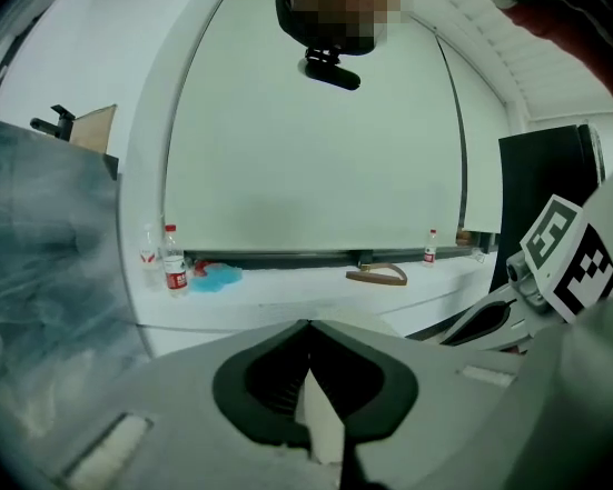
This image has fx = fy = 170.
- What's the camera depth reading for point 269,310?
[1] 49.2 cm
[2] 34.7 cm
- [1] 49.2 cm
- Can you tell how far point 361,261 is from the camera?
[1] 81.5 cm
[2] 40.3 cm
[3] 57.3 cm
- [1] 81.5 cm
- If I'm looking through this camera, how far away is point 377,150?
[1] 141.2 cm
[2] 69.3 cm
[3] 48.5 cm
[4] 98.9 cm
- [2] 69.3 cm
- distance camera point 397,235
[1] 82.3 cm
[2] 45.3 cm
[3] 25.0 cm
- [1] 82.3 cm
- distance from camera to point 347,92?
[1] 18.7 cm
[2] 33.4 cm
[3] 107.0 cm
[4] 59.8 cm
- [4] 59.8 cm
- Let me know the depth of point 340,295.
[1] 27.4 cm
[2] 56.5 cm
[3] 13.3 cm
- [2] 56.5 cm
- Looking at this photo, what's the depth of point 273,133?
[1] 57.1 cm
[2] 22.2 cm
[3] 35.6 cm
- [1] 57.1 cm
